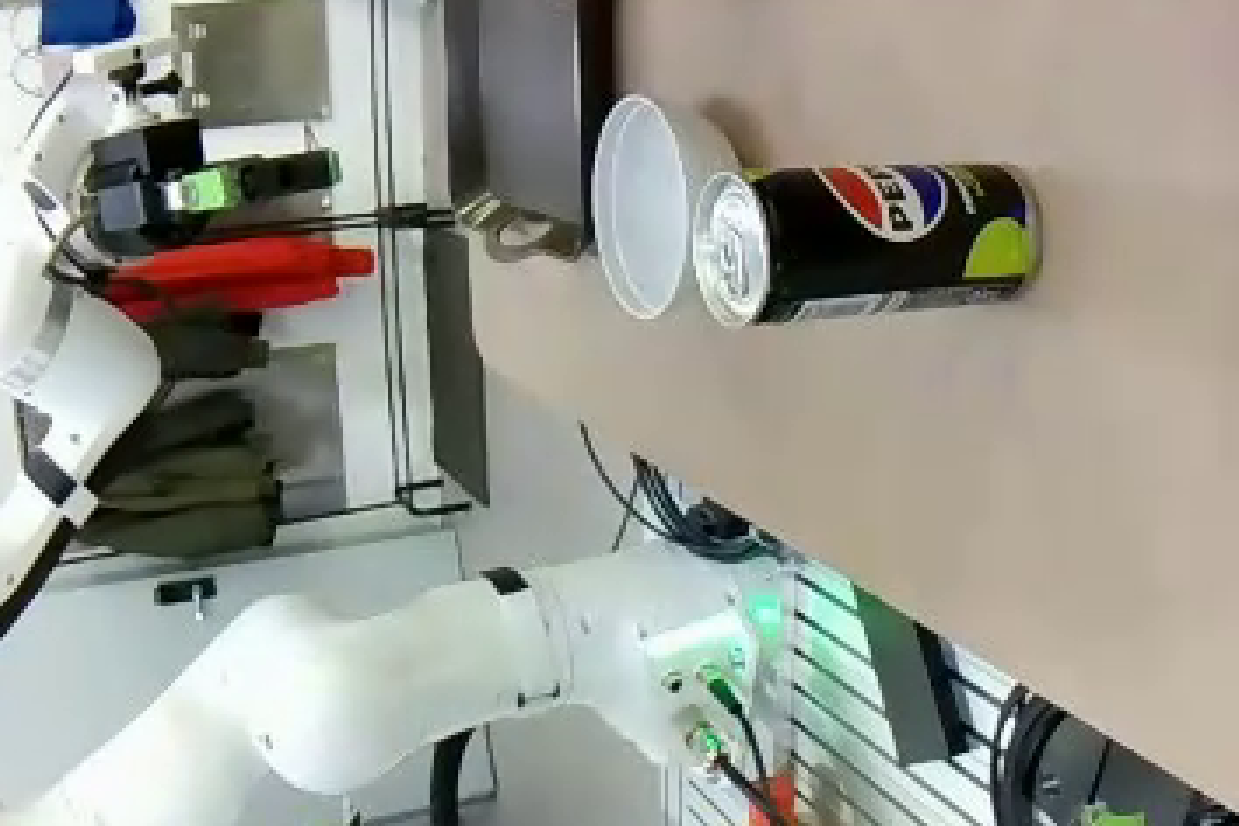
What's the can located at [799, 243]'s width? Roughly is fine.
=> 49 mm.
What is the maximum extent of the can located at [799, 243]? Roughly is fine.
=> 122 mm.
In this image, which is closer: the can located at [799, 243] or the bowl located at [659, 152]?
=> The can.
